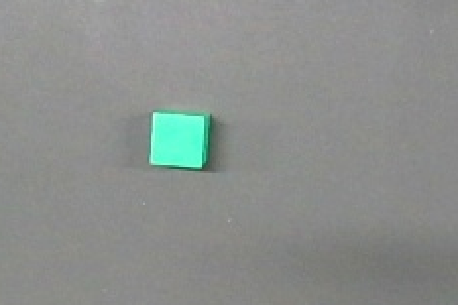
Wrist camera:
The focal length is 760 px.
A gripper closing on the green cube needs an opening of about 4 cm.
The green cube is at a depth of 53 cm.
